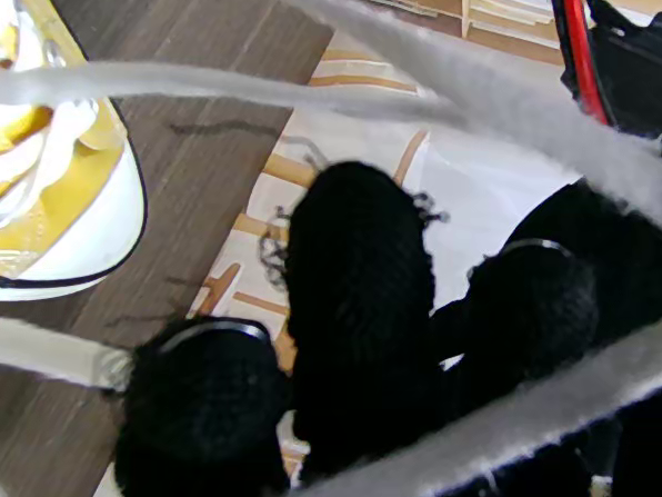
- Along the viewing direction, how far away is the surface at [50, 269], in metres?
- 0.19m
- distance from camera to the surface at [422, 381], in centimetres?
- 9cm
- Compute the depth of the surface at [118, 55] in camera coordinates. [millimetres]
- 267mm
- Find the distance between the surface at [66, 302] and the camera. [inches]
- 12in
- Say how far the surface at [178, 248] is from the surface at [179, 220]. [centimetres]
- 2cm
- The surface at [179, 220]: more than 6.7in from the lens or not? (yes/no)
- yes
